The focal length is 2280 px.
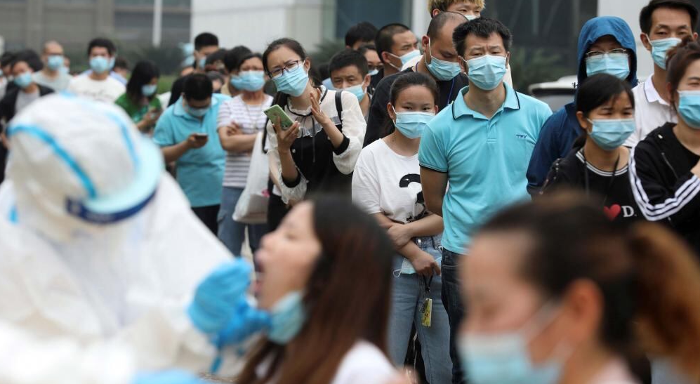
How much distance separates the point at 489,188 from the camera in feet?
35.0

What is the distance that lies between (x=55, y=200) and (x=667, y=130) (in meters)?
4.54

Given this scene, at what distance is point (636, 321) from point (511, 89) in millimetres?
6624

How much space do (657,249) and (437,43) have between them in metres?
7.92

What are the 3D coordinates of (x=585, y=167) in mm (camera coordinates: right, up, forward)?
(973, 101, 9388)

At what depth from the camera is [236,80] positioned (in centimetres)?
1702

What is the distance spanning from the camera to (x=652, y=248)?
462 centimetres

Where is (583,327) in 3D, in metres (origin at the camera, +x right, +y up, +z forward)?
(0.45, -0.26, 4.41)

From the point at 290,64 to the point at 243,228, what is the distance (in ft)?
12.3

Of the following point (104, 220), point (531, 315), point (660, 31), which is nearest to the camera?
point (531, 315)

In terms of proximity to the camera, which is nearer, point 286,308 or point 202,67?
point 286,308

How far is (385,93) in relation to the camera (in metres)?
12.6

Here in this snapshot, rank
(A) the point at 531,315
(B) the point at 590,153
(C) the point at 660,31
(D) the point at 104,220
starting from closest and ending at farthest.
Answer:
(A) the point at 531,315, (D) the point at 104,220, (B) the point at 590,153, (C) the point at 660,31

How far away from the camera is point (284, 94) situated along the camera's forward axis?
13484 millimetres

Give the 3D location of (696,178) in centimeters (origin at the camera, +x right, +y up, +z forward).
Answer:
(134, 5, 881)

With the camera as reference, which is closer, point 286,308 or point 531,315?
point 531,315

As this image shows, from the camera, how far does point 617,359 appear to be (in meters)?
4.55

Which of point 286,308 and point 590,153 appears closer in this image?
point 286,308

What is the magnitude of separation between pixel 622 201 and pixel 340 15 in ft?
128

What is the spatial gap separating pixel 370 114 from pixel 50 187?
7498 mm

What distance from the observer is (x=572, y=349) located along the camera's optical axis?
4.44 metres

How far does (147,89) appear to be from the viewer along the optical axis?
1960 cm

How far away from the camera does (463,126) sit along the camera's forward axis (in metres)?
10.8
